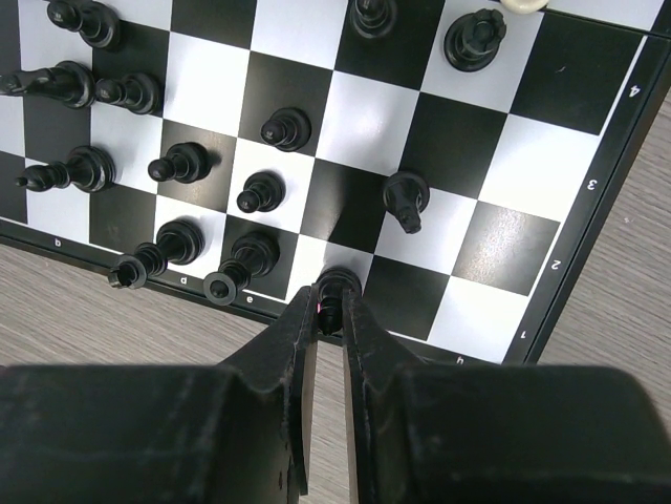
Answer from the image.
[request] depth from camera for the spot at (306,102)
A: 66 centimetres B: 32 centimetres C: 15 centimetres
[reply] C
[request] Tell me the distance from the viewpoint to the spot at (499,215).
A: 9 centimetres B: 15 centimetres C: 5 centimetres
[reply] B
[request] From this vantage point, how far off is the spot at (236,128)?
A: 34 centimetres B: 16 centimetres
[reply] B
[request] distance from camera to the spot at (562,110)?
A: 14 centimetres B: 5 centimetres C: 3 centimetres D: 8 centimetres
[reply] A
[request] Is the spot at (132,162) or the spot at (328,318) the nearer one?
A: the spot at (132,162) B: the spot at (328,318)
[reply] B
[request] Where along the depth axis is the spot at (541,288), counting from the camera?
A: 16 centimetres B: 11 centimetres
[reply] A
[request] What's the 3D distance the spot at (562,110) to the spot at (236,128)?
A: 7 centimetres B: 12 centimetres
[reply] B
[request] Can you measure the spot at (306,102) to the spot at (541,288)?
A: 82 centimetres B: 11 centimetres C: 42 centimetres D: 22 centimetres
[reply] B
